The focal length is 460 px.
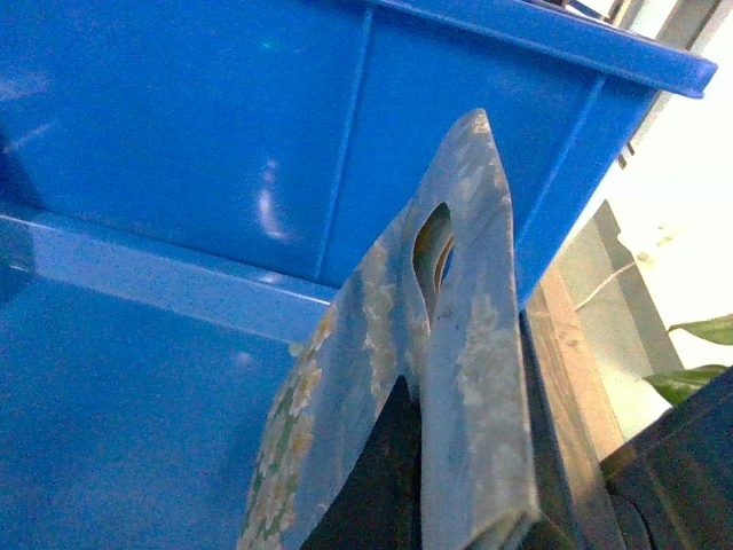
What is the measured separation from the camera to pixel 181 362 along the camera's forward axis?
0.787ft

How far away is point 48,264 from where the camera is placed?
26.1cm

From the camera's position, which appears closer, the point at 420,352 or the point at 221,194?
the point at 420,352

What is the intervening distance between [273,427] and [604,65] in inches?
7.81

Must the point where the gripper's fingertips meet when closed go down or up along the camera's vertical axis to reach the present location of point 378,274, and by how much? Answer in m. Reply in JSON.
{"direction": "up", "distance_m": 0.026}

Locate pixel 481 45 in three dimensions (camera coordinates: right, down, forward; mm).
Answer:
(43, -98, 185)

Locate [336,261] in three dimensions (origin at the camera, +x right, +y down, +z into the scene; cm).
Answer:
(-2.2, -1.4, 25.9)

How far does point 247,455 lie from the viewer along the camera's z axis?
0.699 feet

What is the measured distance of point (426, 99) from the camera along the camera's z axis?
7.91 inches

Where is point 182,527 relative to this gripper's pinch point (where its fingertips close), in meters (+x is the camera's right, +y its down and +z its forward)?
(-0.087, 0.075, 0.084)

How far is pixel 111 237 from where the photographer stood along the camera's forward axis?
0.260 m

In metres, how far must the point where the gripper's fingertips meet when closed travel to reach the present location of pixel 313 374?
0.067

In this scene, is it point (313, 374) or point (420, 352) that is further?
point (313, 374)

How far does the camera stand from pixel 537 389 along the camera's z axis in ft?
0.837

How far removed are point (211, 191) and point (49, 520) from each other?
0.523 ft

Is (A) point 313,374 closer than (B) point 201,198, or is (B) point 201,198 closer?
(A) point 313,374

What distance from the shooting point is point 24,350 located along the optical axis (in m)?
0.228

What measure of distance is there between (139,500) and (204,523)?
29 mm

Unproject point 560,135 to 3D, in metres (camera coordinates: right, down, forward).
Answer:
(0.082, -0.067, 0.204)

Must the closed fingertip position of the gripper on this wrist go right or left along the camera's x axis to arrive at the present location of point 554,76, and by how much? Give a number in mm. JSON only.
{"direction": "right", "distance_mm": 65}

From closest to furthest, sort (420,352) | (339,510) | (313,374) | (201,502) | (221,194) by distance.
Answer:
(339,510) → (420,352) → (313,374) → (201,502) → (221,194)

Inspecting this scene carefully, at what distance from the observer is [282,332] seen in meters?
0.260

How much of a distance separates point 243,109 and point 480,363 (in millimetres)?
190

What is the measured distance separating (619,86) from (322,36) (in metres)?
0.125

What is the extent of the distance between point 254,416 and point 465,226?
0.180 metres

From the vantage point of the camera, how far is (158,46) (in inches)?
7.88

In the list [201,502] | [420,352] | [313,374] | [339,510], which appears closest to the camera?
[339,510]
